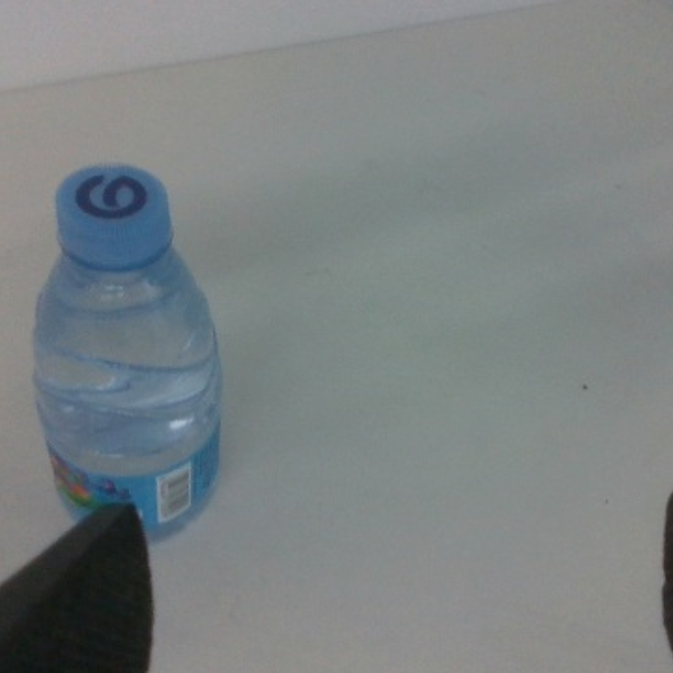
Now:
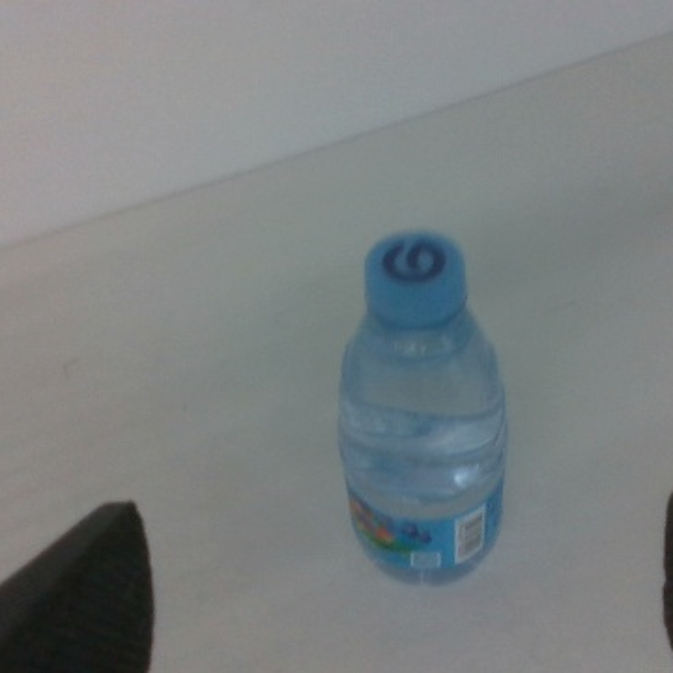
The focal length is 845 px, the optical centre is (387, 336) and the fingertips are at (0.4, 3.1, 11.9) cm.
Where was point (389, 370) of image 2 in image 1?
[85, 314]
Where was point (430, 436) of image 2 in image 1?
[131, 388]
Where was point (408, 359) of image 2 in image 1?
[106, 303]
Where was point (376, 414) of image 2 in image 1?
[72, 362]
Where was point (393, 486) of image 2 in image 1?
[89, 441]
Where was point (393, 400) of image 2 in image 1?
[91, 348]
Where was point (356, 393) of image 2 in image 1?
[49, 339]
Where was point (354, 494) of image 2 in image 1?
[51, 449]
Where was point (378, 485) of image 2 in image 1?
[73, 438]
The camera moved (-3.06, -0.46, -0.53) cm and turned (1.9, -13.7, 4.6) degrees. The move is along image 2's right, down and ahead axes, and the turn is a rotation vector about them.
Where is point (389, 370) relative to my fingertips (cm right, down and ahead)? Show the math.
Match in image 1: (85, 314)
Lens distortion: small
With the camera's turn undone = (85, 314) rotated by (-1.9, 13.7, -4.6) degrees = (299, 358)
Disparity in x = 299 - 389 = -90 px
Pixels from centre = 299 - 387 = -88 px
Depth = (focal length × move right - pixels from centre × move ahead) / disparity = (845 × (-3.06) - (-88) × (-0.53)) / (-90) = (-2585.7 - 46.64) / (-90) = -2632.34 / (-90) = 29.2 cm
Right of the camera = (x - centre x) × depth / focal length = (389 - 387) × 29.2 / 845 = 0.1 cm
Down from the camera = (y - centre y) × depth / focal length = (370 - 336) × 29.2 / 845 = 1.2 cm
Offset = (right, down, depth) - fingertips = (0.1, 1.2, 29.2) - (0.4, 3.1, 11.9) = (-0.3, -1.9, 17.3) cm
Is that point where the fingertips would close? no
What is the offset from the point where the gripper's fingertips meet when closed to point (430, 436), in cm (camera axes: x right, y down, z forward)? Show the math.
Match in image 1: (131, 388)
Lens distortion: small
With the camera's turn undone = (131, 388) rotated by (-1.9, 13.7, -4.6) degrees = (346, 425)
Disparity in x = 346 - 430 = -84 px
Pixels from centre = 346 - 387 = -41 px
Depth = (focal length × move right - pixels from centre × move ahead) / disparity = (845 × (-3.06) - (-41) × (-0.53)) / (-84) = (-2585.7 - 21.73) / (-84) = -2607.43 / (-84) = 31.0 cm
Right of the camera = (x - centre x) × depth / focal length = (430 - 387) × 31.0 / 845 = 1.6 cm
Down from the camera = (y - centre y) × depth / focal length = (436 - 336) × 31.0 / 845 = 3.7 cm
Offset = (right, down, depth) - fingertips = (1.6, 3.7, 31.0) - (0.4, 3.1, 11.9) = (1.2, 0.6, 19.1) cm
Is that point where the fingertips would close? no
